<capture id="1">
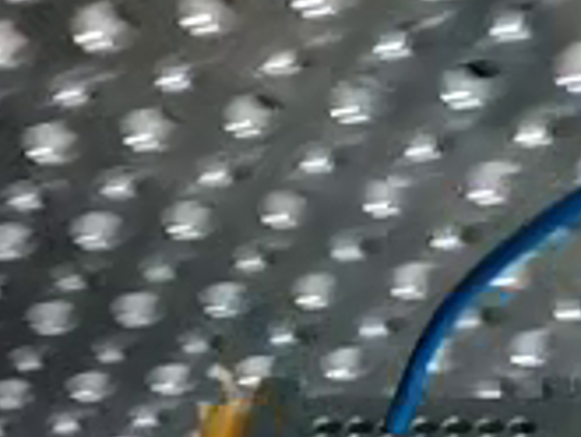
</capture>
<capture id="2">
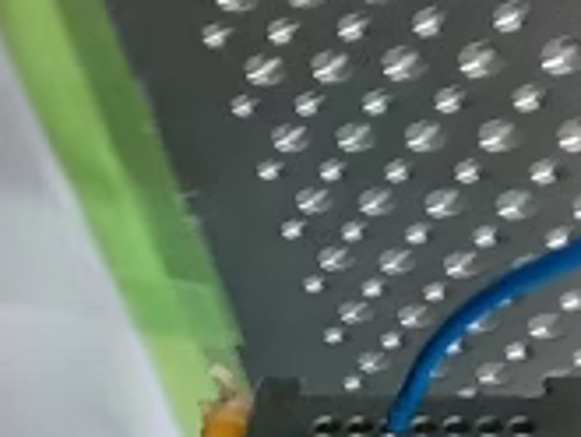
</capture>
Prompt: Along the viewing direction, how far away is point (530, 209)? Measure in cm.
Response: 26.0 cm

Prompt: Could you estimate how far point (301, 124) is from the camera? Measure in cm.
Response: 27.9 cm

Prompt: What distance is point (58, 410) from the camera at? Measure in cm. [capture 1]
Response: 24.9 cm

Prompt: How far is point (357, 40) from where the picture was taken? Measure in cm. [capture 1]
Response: 18.0 cm

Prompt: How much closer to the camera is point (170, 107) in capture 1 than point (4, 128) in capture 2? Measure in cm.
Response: 14.7 cm

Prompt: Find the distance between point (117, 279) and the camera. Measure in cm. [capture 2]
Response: 35.8 cm

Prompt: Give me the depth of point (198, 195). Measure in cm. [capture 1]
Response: 20.6 cm

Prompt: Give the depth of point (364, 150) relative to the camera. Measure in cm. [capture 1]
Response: 19.2 cm

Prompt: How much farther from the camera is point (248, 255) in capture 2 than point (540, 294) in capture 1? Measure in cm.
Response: 11.9 cm

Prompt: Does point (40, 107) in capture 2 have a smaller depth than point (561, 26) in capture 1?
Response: no

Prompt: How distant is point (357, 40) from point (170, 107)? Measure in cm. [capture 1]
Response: 3.7 cm

